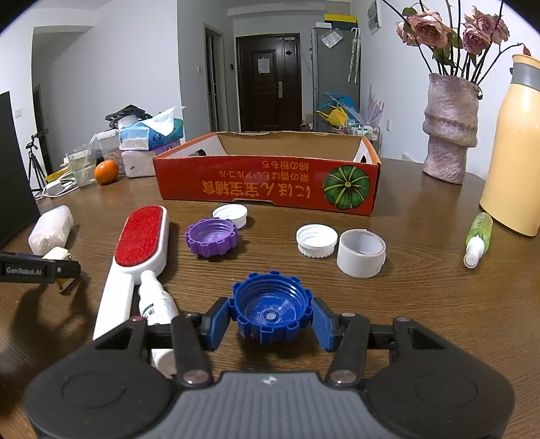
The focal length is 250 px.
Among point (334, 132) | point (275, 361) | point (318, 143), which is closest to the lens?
point (275, 361)

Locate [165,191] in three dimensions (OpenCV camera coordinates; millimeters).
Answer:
(-168, -82, 370)

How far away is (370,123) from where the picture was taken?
202.3 centimetres

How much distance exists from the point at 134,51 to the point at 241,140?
290.2cm

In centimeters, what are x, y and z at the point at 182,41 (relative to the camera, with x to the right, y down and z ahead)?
(-100.1, -227.9, 201.6)

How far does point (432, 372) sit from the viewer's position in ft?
0.164

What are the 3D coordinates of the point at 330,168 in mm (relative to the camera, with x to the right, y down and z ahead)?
(71, -90, 287)

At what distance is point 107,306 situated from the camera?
0.535ft

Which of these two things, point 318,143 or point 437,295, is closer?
point 437,295

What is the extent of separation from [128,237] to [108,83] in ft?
10.970

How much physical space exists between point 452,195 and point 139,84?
3.140 metres

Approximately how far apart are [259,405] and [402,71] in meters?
1.777

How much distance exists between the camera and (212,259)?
0.808 feet

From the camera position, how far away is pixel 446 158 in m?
0.425

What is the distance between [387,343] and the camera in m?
0.088

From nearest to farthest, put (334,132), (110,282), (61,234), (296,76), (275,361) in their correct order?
(275,361), (110,282), (61,234), (334,132), (296,76)

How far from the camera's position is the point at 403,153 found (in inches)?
51.10

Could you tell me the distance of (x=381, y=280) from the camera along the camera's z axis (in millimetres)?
211

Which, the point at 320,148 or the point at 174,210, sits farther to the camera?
the point at 320,148

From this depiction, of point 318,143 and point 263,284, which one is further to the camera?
point 318,143

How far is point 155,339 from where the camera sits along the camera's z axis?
8.8 centimetres

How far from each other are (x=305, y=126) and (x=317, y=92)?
1.567 metres

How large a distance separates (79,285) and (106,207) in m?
0.221
